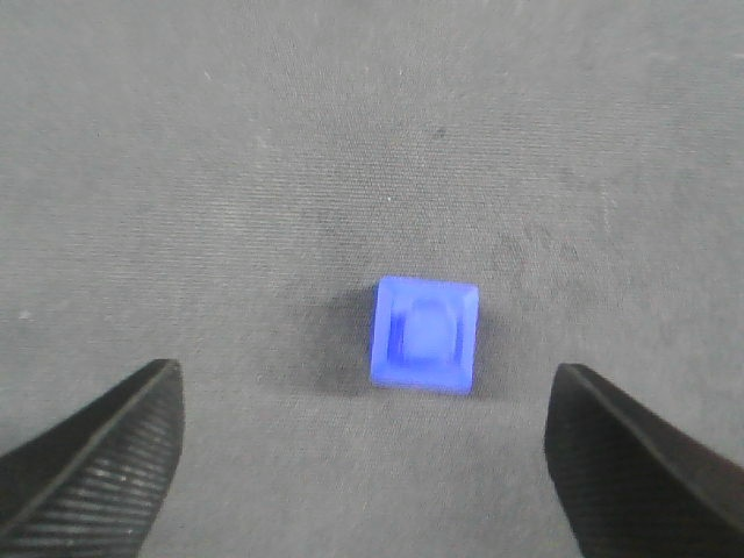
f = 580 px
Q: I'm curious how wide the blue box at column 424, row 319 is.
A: roughly 4.6cm
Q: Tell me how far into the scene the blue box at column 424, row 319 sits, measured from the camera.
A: roughly 24.6cm
